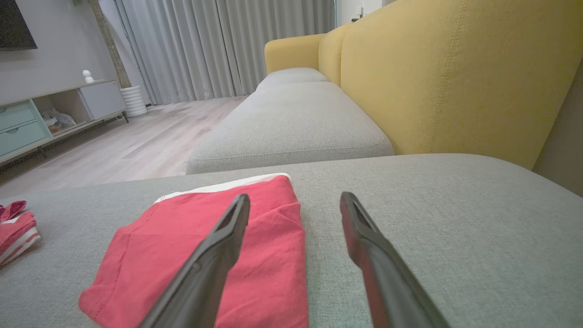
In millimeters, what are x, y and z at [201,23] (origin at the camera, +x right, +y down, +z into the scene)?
(-1246, -2189, 3033)

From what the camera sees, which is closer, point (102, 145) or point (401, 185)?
point (401, 185)

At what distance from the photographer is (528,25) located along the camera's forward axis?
0.373 metres

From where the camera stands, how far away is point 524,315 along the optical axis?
0.485 feet

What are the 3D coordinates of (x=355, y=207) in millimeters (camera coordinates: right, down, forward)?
(28, 11, 98)

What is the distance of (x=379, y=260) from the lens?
0.073 m

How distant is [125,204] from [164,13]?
3.816m

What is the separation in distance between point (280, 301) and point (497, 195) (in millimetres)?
291

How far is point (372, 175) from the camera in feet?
1.103

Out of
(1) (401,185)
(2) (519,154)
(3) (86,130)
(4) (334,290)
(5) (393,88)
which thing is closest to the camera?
(4) (334,290)

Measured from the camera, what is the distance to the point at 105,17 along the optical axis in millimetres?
2600

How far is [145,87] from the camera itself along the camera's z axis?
134.09 inches

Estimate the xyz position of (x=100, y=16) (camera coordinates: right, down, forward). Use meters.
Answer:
(-2.239, -1.952, 2.486)

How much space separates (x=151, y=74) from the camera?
3.333 meters

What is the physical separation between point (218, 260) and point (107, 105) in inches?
122.47

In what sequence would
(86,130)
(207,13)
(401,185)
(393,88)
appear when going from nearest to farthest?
(401,185), (393,88), (86,130), (207,13)

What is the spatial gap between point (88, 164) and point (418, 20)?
2.090m

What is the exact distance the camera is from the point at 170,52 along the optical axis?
318.2 centimetres

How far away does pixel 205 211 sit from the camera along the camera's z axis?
224mm

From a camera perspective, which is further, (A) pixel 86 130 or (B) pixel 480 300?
(A) pixel 86 130

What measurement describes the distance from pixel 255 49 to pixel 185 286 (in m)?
3.720

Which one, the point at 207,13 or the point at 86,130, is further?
the point at 207,13

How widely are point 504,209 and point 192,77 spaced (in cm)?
392.6
